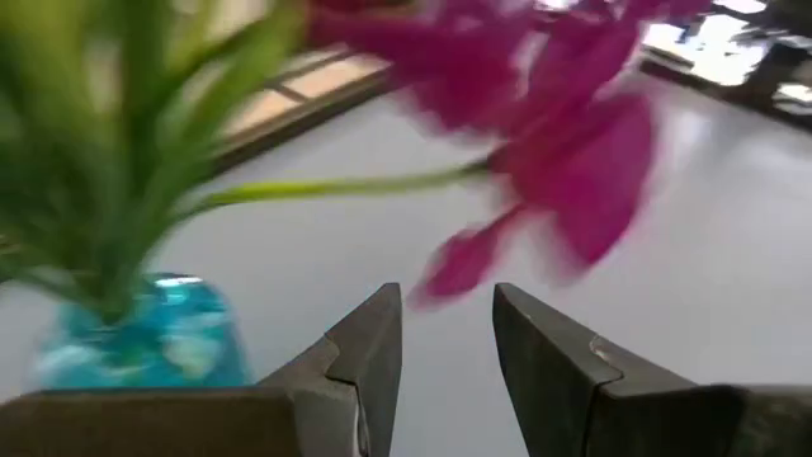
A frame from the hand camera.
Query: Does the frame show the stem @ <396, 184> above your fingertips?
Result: yes
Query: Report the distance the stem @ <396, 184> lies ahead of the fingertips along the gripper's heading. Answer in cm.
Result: 25.8 centimetres
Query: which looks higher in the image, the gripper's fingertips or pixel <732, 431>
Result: the gripper's fingertips
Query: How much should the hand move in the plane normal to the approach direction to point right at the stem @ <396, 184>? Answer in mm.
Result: 23 millimetres left / 29 millimetres down
